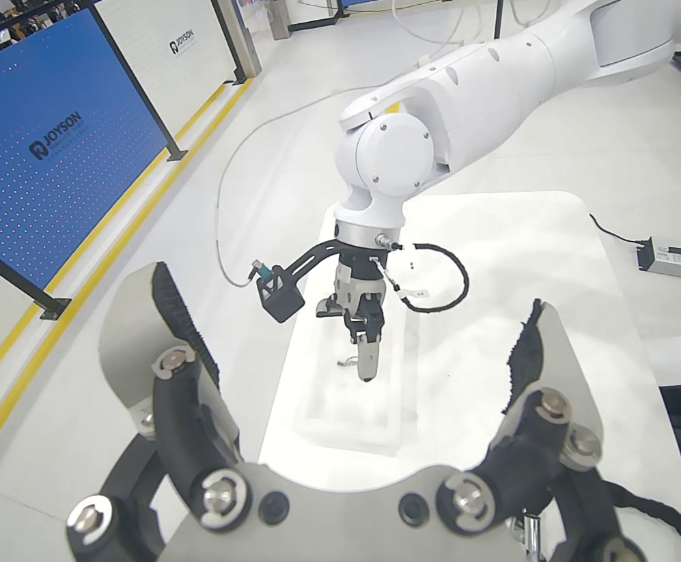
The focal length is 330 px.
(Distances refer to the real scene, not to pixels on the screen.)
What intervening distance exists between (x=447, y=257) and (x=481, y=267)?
0.070 m

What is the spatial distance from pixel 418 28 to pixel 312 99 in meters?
1.818

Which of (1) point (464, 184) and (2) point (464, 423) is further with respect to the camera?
(1) point (464, 184)

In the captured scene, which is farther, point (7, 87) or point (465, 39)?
point (465, 39)

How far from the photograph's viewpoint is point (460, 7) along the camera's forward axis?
3.759m

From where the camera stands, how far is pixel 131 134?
2236mm

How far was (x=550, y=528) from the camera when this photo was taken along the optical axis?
1.258 feet

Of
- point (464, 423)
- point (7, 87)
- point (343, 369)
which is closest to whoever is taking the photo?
point (464, 423)

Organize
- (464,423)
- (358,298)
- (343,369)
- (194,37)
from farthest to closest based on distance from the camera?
(194,37), (343,369), (464,423), (358,298)

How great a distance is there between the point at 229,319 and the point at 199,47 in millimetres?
2833

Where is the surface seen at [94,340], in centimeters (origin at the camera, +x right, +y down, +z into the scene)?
(-119.4, 28.8, 156.2)

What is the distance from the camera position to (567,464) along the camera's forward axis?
0.238ft

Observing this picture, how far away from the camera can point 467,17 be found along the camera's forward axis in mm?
3536

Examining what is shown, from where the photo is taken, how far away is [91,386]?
1.387 metres

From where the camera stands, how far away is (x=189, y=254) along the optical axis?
1843 mm

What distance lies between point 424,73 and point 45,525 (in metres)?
1.690

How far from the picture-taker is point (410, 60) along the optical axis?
2998mm

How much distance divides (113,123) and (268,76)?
2.019 metres

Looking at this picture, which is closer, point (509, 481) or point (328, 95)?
point (509, 481)

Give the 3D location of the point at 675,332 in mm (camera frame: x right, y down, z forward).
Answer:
(1175, 182, 1054)

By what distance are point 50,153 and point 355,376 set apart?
2176 millimetres

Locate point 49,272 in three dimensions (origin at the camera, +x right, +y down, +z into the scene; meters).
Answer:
(-1.607, -0.049, 1.755)

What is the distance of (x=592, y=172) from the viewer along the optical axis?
1.659 metres
